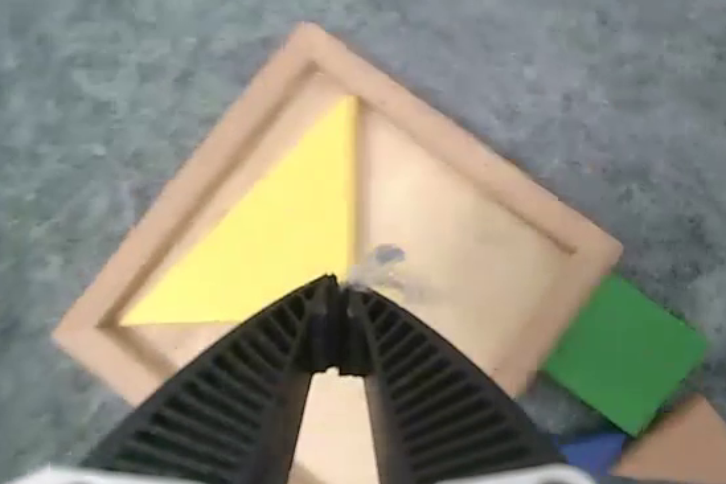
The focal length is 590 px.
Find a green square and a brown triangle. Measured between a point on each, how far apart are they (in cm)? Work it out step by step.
Green square: pixel (622, 349), depth ≈ 17.8 cm
Brown triangle: pixel (692, 451), depth ≈ 17.1 cm
Difference in the image plane ≈ 3.3 cm
Depth difference = 17.8 - 17.1 = 0.7 cm
Distance = sqrt(difference in the image plane^2 + depth difference^2) = sqrt(3.3^2 + 0.7^2) = 3.4 cm
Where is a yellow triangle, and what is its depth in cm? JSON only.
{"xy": [269, 233], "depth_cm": 19.4}
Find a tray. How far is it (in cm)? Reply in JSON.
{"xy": [180, 192], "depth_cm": 19.6}
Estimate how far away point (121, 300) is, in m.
0.19
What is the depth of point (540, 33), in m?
0.20
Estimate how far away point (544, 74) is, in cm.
19.9
